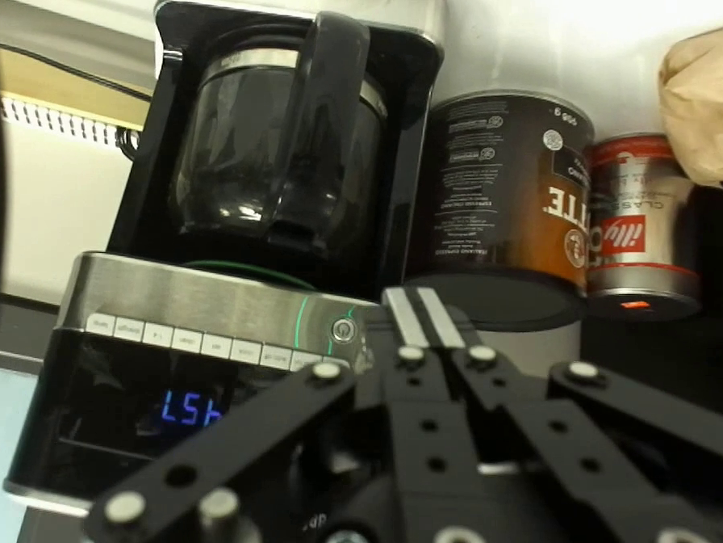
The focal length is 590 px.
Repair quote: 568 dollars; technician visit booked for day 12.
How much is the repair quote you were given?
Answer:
568 dollars
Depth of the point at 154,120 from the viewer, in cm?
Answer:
~42.7 centimeters.
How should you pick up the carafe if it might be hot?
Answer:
Grip it by the handle and keep it upright
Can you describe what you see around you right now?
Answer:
A black and silver coffee maker with a dark carafe sits on the left, its blue digital display lit up. To its right are two coffee cans, one large and dark and one smaller with a red illy label, with part of a brown paper bag near the corner. A spiral-bound notebook lies at the left, and your dark gripper linkage reaches in from the bottom.
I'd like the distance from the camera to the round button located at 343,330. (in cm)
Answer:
~32.3 centimeters.
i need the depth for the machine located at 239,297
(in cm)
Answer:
~31.9 centimeters.
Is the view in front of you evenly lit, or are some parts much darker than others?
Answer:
Uneven, with bright and dark areas
